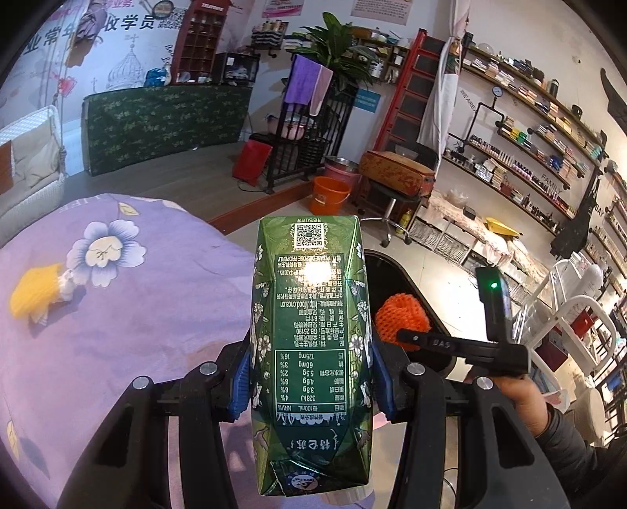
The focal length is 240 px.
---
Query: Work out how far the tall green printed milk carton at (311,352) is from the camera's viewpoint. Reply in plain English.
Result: Somewhere near 3.1 in.
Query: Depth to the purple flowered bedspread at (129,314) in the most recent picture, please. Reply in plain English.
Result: It's 7.9 in away.
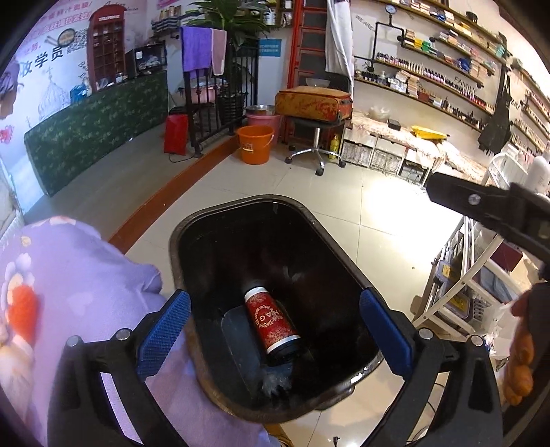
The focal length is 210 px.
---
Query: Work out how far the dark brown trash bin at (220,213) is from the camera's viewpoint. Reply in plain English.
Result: Approximately 12.6 in.
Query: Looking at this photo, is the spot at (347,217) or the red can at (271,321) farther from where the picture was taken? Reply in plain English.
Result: The spot at (347,217) is the farther one.
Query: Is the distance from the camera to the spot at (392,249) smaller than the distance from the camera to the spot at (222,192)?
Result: yes
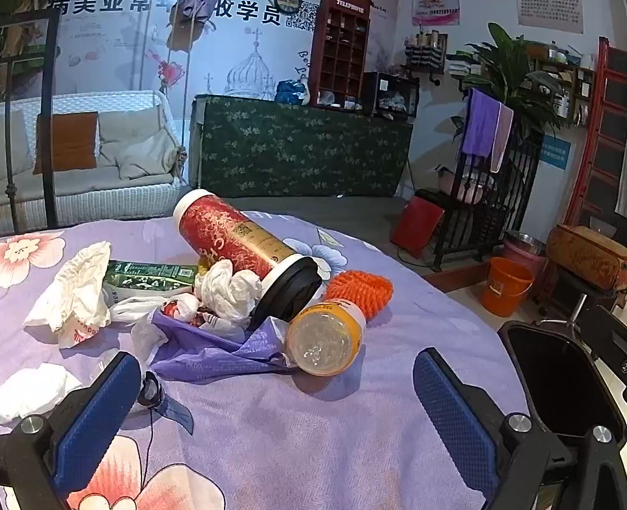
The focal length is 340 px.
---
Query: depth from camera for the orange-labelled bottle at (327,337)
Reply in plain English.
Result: The depth is 10.4 in.
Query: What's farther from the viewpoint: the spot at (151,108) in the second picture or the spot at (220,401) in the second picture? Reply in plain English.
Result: The spot at (151,108) in the second picture, it's more distant.
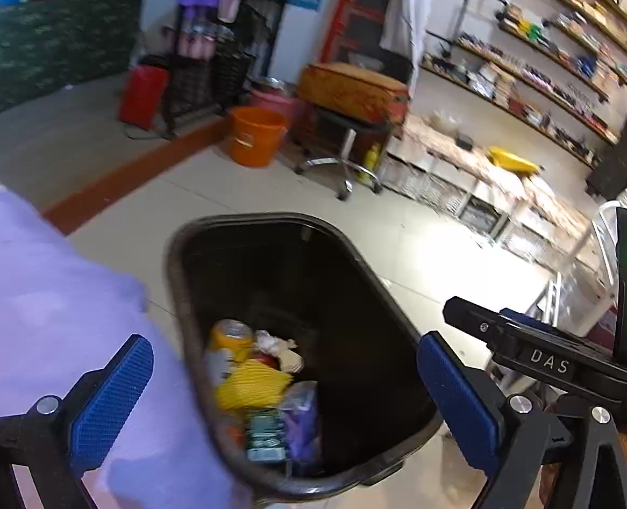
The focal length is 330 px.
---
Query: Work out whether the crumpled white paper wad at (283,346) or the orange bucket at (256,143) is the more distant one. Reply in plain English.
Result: Looks like the orange bucket.
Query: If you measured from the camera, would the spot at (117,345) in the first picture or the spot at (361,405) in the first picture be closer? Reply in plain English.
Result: The spot at (361,405) in the first picture is closer.
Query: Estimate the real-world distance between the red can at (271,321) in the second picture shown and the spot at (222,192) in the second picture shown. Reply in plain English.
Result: Somewhere around 43.1 in.
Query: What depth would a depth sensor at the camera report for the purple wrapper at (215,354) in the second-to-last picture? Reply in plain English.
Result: The depth is 10.4 in.
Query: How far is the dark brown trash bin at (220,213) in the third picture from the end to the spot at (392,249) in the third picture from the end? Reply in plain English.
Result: Close to 41.0 in.
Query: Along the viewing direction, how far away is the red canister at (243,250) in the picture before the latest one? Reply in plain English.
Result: That's 13.3 in.
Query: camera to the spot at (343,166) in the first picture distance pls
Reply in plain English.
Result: Its depth is about 76.3 in.
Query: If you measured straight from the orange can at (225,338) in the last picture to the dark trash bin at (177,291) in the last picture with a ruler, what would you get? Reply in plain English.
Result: ~7.0 in
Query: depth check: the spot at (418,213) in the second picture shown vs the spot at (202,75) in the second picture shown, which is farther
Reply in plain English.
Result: The spot at (418,213) in the second picture shown.
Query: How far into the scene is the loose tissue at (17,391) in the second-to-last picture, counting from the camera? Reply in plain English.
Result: The camera is 6.9 in from the loose tissue at (17,391) in the second-to-last picture.
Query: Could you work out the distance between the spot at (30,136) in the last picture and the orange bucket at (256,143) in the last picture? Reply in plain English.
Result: Straight line: 48.0 in.
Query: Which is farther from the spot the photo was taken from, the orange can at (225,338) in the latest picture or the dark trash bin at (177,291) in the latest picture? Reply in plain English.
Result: The orange can, by depth.
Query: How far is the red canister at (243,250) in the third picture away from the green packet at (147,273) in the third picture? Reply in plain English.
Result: 4.3 in or so.
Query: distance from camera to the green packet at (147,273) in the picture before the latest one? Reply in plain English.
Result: The green packet at (147,273) in the picture before the latest one sits about 13.0 in away.
